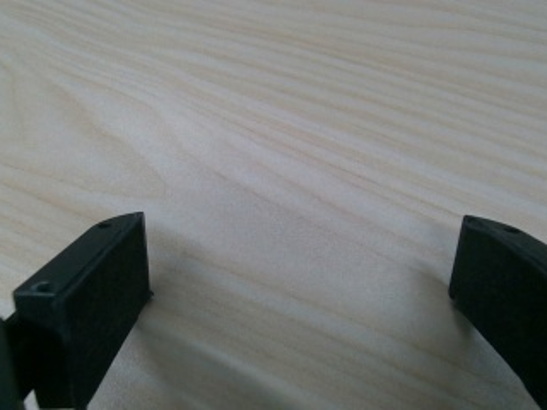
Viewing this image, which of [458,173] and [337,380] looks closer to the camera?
[337,380]

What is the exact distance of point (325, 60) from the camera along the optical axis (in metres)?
0.15

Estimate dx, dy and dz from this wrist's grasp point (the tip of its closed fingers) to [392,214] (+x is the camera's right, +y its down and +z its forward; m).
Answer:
(0.030, -0.004, 0.001)

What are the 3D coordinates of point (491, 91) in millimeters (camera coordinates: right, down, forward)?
(81, -42, 139)

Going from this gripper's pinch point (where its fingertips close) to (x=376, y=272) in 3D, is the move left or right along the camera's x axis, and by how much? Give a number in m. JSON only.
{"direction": "right", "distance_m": 0.023}

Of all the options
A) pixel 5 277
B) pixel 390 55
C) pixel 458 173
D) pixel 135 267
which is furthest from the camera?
pixel 390 55

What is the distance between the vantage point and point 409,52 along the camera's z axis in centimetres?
14.9

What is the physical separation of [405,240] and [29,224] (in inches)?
4.39

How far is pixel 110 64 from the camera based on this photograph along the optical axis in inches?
5.60

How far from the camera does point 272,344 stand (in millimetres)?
94

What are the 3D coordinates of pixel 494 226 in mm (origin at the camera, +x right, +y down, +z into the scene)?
(47, 5, 80)

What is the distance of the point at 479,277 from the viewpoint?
0.08m

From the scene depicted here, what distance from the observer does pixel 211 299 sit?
9.9 cm

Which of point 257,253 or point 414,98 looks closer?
point 257,253

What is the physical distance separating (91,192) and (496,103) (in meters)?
0.14

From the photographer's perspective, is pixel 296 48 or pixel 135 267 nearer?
pixel 135 267

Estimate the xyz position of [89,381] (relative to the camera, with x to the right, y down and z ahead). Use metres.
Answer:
(-0.031, 0.030, 0.062)

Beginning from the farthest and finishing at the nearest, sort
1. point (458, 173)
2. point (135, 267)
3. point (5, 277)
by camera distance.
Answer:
point (458, 173) > point (5, 277) > point (135, 267)

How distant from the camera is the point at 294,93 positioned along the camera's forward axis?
0.448ft

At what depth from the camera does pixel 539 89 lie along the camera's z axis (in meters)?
0.14

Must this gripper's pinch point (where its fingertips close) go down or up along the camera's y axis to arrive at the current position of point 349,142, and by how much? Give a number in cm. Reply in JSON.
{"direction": "up", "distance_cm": 2.8}

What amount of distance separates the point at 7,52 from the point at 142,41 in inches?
2.13

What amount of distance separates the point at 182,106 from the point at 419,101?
86 millimetres

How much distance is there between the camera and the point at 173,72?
141 mm

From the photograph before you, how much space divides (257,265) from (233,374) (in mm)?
29

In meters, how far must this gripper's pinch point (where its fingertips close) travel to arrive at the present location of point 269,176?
0.02
